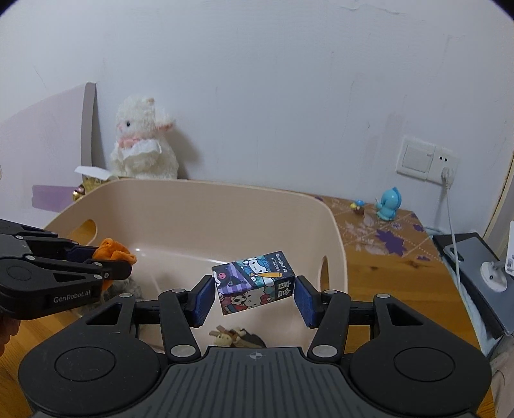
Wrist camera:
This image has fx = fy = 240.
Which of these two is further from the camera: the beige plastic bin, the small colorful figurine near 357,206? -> the small colorful figurine
